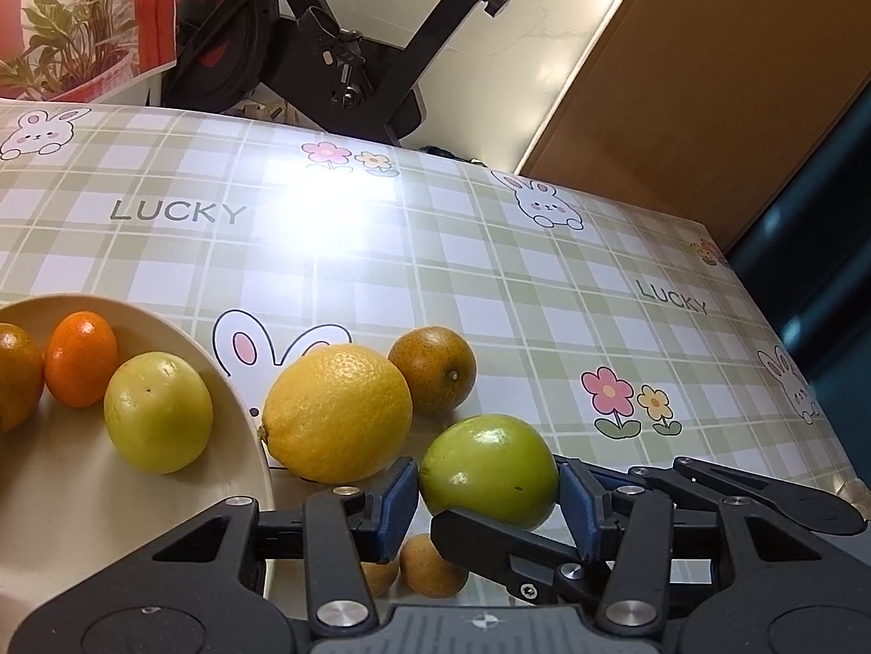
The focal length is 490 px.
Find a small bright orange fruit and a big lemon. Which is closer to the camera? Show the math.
Small bright orange fruit: pixel (82, 346), depth ≈ 14.7 cm
Big lemon: pixel (337, 412), depth ≈ 17.0 cm
Comparison: 14.7 < 17.0
Answer: small bright orange fruit
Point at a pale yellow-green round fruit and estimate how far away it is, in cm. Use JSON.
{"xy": [155, 403], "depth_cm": 14.2}
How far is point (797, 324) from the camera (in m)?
0.553
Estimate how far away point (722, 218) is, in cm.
60.8
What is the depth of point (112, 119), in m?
0.276
